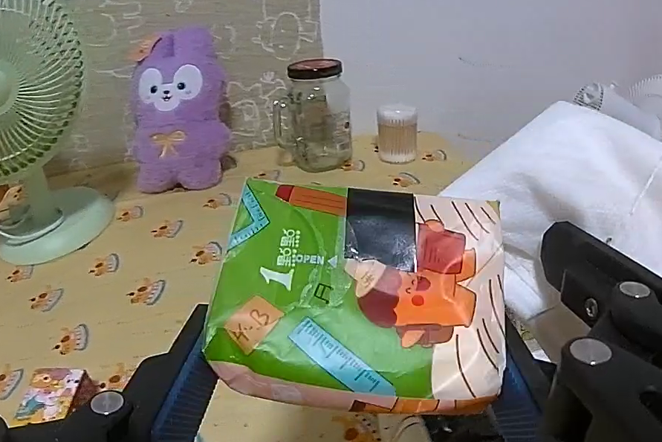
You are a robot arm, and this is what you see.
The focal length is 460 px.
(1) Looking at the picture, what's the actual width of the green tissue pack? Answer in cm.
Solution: 7.0 cm
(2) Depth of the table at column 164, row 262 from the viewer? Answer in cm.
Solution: 43.9 cm
